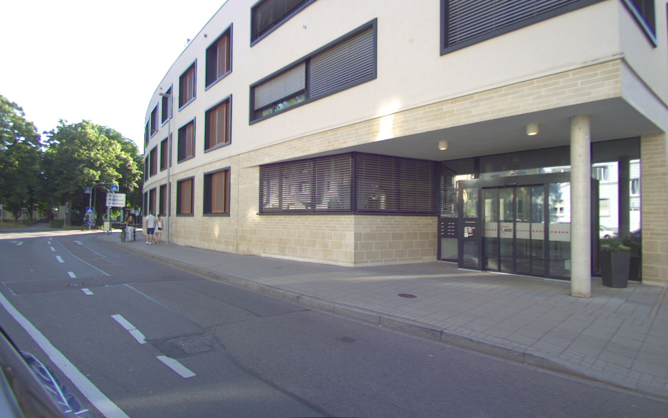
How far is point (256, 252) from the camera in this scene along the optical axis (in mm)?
12948

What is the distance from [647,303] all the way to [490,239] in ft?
10.8

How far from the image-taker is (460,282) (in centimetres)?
968

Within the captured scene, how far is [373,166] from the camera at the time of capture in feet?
34.9

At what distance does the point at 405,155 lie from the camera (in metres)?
8.99

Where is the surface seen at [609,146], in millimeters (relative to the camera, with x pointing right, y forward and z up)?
(6383, 7883, 1347)

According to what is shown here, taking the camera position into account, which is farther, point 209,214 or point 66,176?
point 66,176

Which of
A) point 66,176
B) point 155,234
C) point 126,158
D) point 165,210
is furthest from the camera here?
point 126,158

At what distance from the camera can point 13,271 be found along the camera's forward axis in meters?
12.3

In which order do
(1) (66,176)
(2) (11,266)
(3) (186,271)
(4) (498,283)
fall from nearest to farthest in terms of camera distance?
(4) (498,283), (3) (186,271), (2) (11,266), (1) (66,176)

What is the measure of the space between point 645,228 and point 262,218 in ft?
35.6

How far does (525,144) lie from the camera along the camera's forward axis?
776cm

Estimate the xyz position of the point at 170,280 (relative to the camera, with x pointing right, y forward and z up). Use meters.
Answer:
(-5.18, 11.34, -2.31)

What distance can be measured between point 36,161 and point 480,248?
60.6 m

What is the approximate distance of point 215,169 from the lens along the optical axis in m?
15.5

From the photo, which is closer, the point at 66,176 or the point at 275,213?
the point at 275,213

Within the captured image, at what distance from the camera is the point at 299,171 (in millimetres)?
11845

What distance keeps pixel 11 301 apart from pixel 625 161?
46.4 ft

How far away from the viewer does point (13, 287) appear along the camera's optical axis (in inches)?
362

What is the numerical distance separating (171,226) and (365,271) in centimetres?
1484

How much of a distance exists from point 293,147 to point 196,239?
340 inches

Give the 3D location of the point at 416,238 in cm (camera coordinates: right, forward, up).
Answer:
(282, 1120, -97)

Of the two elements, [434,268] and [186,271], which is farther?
[186,271]
